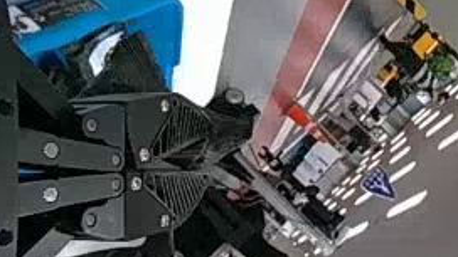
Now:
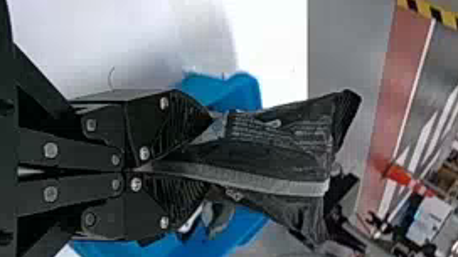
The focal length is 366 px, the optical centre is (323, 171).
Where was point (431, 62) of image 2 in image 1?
[353, 12]
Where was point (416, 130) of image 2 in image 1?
[324, 74]
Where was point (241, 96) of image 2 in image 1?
[160, 16]
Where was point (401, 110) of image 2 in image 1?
[314, 51]
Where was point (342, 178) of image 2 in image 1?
[242, 108]
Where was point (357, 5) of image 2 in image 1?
out of view
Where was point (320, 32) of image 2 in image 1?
out of view
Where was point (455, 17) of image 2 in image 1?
out of view
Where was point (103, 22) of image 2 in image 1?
out of view
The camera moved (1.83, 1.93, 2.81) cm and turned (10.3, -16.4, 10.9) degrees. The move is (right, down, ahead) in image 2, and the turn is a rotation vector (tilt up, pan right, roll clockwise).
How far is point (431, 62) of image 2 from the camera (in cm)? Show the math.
In image 1: (353, 12)
Lens distortion: small
Corrected for the turn = (353, 12) rotated by (-10.3, 16.4, -10.9) degrees = (433, 66)
Disparity in y = 66 - 62 = 4 px, too small to triangulate
Depth by eye ≈ 417.9 cm
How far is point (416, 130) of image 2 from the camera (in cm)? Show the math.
In image 1: (324, 74)
Lens distortion: small
Corrected for the turn = (324, 74) rotated by (-10.3, 16.4, -10.9) degrees = (417, 131)
Disparity in x = 417 - 416 = 1 px, too small to triangulate
Depth by eye ≈ 549.9 cm
